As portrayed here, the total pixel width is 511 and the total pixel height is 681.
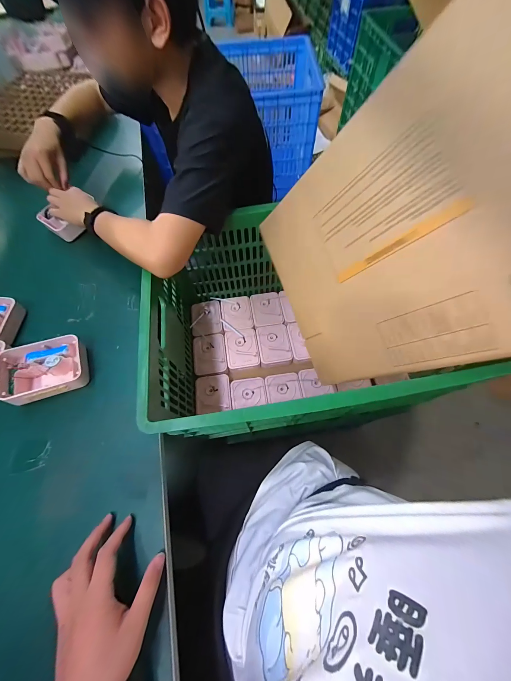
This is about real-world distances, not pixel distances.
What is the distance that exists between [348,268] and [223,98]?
41.2cm

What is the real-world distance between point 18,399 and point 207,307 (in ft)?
1.714

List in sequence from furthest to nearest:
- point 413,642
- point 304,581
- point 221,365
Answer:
point 221,365
point 304,581
point 413,642

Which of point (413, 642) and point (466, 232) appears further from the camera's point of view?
point (466, 232)

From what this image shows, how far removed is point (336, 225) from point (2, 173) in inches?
41.78

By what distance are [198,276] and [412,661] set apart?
0.749m

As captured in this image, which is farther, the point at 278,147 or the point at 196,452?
the point at 278,147

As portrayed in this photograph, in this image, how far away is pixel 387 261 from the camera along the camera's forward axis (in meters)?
0.454

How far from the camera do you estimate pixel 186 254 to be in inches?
19.98

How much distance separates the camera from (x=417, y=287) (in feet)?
1.392

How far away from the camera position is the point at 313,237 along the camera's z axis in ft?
1.644

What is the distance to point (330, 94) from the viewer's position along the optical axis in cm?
172.3

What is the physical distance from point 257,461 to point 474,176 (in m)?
0.644

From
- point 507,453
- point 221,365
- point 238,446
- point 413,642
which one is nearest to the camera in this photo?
point 413,642

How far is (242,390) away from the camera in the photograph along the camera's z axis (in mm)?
705

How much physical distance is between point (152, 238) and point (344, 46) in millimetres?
2217

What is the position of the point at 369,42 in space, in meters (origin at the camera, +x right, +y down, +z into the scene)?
(0.494, -1.289, 1.086)

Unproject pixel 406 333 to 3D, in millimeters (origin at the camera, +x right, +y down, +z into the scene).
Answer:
(246, -11, 410)

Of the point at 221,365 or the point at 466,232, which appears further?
the point at 221,365

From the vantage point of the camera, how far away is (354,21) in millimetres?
1489

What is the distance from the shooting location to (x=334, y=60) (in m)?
1.739

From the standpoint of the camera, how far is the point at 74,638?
11.07 inches

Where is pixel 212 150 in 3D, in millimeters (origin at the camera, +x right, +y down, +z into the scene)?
(-84, -373, 493)
